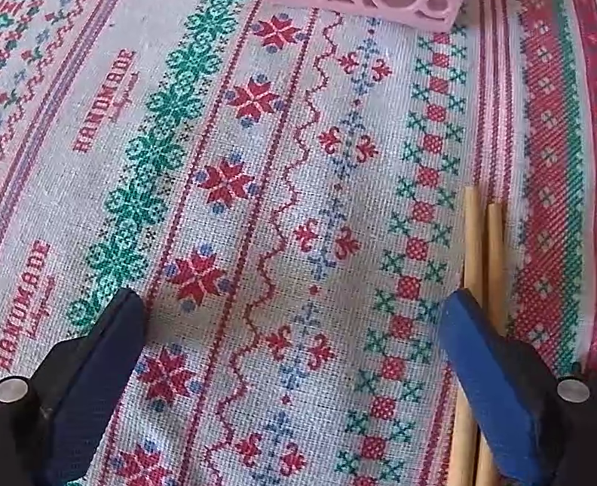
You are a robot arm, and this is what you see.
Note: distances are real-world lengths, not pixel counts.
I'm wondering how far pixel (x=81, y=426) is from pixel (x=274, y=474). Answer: It's about 58 mm.
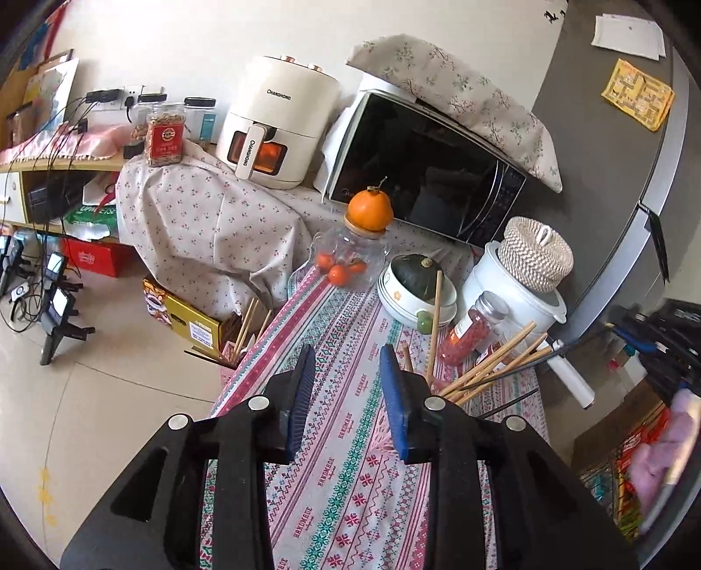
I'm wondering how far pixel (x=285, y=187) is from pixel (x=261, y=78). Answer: It's about 270 mm.
